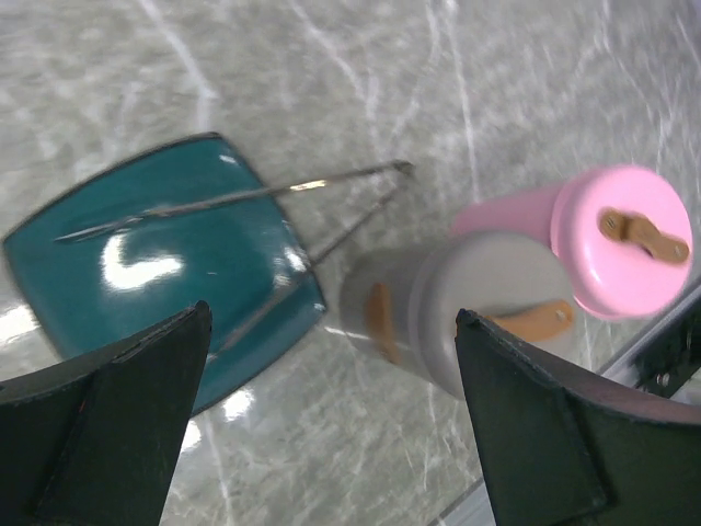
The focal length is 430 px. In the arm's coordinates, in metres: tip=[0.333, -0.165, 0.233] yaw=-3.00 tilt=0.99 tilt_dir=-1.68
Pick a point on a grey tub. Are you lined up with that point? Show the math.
Grey tub: at (481, 285)
Where the gripper would land if lowered vertically: (254, 304)
Gap right in the picture: about 0.105 m
Gap up in the picture: about 0.013 m
Picture right, in the arm's axes = (cos(yaw), sin(yaw)) = (cos(-3.00), sin(-3.00)) = (-0.990, -0.141)
Picture up, in the arm's axes = (-sin(yaw), cos(yaw)) = (0.141, -0.990)
Move = gap right * picture right + gap up * picture up = 0.105 * (-0.990, -0.141) + 0.013 * (0.141, -0.990) = (-0.102, -0.028) m
New position = tip + move = (0.333, -0.165) + (-0.102, -0.028) = (0.231, -0.193) m
Distance to move = sqrt((-0.102)^2 + (-0.028)^2) = 0.106 m
Lined up (within 0.02 m)? 0.106 >= 0.02, so no
